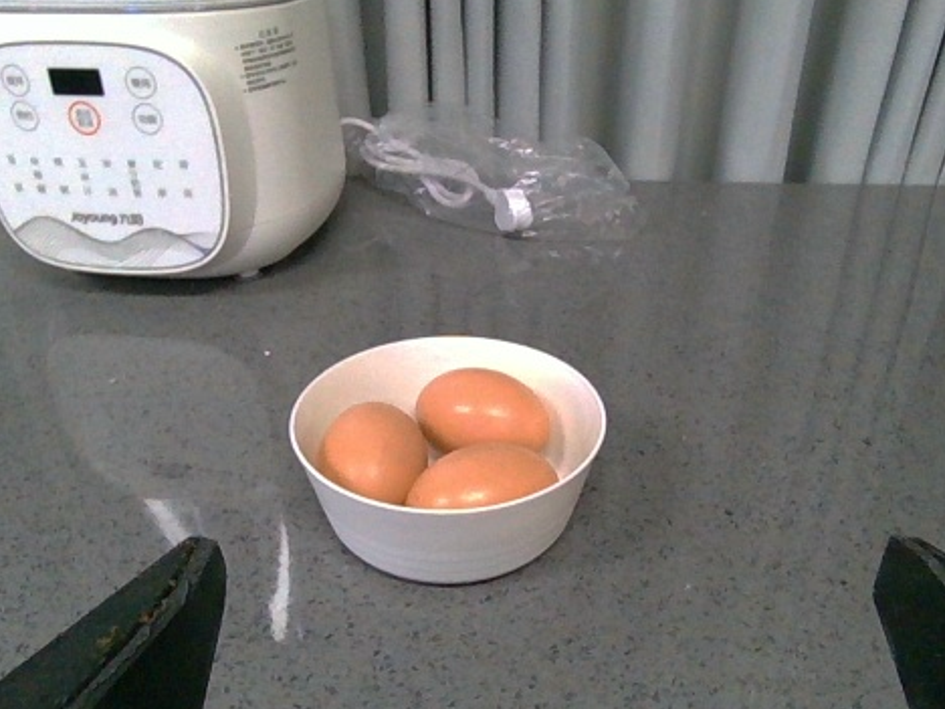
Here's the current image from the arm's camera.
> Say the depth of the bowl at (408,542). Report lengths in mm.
roughly 271mm
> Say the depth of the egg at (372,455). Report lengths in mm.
roughly 293mm
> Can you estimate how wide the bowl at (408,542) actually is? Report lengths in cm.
roughly 10.8cm
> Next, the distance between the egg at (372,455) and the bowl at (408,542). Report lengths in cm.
roughly 3.8cm
